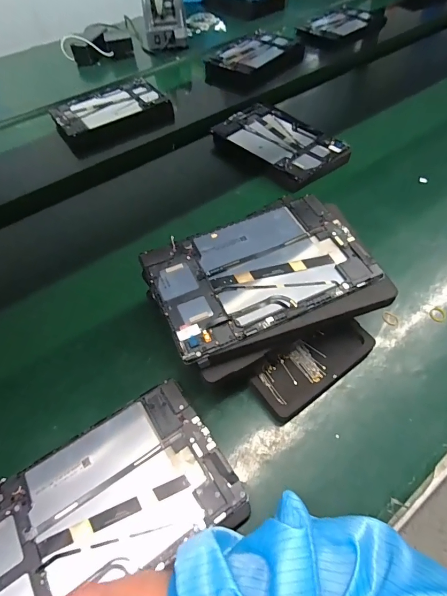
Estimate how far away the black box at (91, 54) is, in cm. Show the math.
Edge pixels: (72, 53), (132, 41)
Actual span ~ 16.1 cm
Span in pixels = sqrt((132 - 72)**2 + (53 - 41)**2) = 61 px
Focal length ~ 350 px
Distance = focal length * actual span / span in pixels = 350 * 16.1 / 61 = 92.4 cm
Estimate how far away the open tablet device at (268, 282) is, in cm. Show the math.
Edge pixels: (164, 316), (359, 243)
Actual span ~ 23.7 cm
Span in pixels = sqrt((359 - 164)**2 + (316 - 243)**2) = 208 px
Distance = focal length * actual span / span in pixels = 350 * 23.7 / 208 = 39.9 cm
